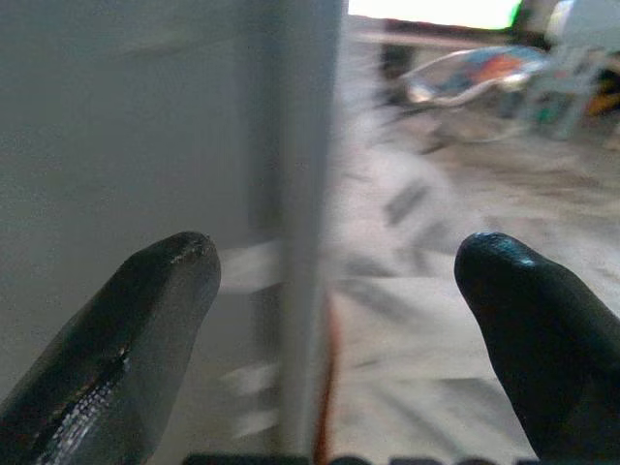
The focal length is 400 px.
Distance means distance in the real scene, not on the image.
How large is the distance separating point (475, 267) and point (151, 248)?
7.5 centimetres

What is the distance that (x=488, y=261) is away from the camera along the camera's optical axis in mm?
89

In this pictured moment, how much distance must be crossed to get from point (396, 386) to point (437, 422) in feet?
0.348

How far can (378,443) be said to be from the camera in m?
0.782

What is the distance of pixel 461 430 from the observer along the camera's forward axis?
81.0cm

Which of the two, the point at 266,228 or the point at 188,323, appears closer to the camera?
the point at 188,323

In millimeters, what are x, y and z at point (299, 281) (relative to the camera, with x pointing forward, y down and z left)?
(238, 29, 8)

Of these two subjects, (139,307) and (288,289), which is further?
(288,289)

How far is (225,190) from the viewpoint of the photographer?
185mm

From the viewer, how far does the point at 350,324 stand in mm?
958

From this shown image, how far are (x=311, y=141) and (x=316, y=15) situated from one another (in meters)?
0.052

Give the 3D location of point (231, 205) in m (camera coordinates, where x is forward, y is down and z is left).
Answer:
(0.192, -0.013, 0.039)

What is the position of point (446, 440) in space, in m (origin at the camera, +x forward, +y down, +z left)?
(0.795, 0.419, -0.271)

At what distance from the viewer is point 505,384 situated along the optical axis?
3.35 inches

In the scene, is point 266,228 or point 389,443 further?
point 389,443

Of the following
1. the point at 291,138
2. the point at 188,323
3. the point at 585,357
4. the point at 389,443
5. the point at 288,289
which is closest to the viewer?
the point at 585,357

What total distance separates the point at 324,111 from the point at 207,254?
96 millimetres

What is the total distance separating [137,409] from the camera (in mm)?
63

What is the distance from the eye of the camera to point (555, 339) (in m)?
0.068

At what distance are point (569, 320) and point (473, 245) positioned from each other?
37 millimetres

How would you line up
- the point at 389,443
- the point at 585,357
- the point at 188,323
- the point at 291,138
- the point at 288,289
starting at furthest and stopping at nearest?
the point at 389,443 → the point at 288,289 → the point at 291,138 → the point at 188,323 → the point at 585,357

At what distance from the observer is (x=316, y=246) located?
221 millimetres
